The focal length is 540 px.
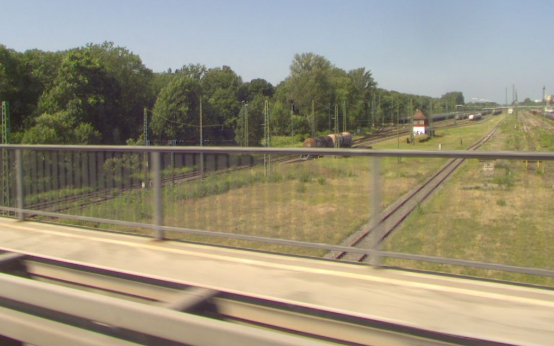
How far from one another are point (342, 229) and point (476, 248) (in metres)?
10.9

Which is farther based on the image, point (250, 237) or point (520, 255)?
point (250, 237)

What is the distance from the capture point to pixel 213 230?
150 feet

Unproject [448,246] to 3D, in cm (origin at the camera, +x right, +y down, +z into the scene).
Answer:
(1174, 487, 4057)

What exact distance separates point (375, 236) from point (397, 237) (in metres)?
2.48

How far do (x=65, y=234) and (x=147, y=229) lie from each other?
284 inches

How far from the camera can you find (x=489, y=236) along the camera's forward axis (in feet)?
146

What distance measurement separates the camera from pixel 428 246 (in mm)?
40879

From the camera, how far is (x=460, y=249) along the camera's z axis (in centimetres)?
4007

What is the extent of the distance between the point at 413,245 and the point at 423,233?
152 inches

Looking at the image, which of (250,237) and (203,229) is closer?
(250,237)

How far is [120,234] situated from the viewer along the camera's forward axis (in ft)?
144

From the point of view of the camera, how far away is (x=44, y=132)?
227 ft

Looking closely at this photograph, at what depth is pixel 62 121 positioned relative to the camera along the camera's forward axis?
233 feet

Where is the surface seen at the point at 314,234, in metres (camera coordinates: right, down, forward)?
(2.80, 4.69, 44.67)

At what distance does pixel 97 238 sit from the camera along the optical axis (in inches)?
1658

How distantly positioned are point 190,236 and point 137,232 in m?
5.13

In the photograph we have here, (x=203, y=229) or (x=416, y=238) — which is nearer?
(x=416, y=238)

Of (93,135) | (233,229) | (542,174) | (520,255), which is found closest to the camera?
(520,255)

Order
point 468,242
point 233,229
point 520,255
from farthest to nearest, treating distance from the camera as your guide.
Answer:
point 233,229
point 468,242
point 520,255

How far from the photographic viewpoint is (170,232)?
45.2 m

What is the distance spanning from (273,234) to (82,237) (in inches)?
599

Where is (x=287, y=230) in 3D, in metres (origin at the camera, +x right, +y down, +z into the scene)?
(0.66, 4.54, 45.65)
